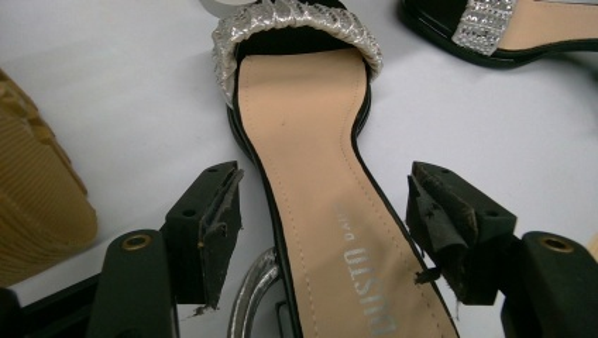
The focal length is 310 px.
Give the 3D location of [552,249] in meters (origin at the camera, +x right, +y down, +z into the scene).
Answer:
(0.052, 0.017, 0.062)

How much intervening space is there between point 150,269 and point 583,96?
0.324 m

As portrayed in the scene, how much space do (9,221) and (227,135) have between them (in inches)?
4.14

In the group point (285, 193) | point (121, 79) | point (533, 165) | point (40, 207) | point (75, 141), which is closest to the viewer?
point (40, 207)

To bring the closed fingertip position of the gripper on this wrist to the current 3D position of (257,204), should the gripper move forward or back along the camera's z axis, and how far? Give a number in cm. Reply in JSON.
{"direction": "forward", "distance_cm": 4.6}

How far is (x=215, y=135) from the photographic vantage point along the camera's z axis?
0.170 m

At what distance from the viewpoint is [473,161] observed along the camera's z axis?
7.66 inches

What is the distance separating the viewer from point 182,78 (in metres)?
0.183

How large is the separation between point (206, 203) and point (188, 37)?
0.162 m

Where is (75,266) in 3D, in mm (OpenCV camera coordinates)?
(-97, 42, 131)

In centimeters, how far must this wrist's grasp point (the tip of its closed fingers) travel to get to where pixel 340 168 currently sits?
2.8

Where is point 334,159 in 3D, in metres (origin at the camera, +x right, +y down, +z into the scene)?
(0.017, -0.004, 0.142)

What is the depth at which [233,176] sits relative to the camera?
9.4cm

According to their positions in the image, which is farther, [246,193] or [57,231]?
[246,193]

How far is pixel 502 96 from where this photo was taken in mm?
226

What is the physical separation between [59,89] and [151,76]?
47 millimetres

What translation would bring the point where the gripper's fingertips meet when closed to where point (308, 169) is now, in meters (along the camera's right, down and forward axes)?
(-0.006, -0.002, 0.024)

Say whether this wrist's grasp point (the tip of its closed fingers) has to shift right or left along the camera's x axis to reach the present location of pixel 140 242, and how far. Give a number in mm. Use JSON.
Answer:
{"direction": "left", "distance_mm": 45}

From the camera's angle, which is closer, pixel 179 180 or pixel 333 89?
pixel 179 180

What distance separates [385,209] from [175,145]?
0.113 meters

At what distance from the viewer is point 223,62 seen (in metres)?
0.155

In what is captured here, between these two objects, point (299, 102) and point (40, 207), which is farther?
point (299, 102)

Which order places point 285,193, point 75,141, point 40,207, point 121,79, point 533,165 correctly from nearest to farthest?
point 40,207
point 285,193
point 75,141
point 121,79
point 533,165

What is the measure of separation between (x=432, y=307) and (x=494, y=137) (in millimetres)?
158

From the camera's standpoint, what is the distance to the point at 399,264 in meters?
0.101

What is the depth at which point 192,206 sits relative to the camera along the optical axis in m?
0.074

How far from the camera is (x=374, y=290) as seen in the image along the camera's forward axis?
0.100m
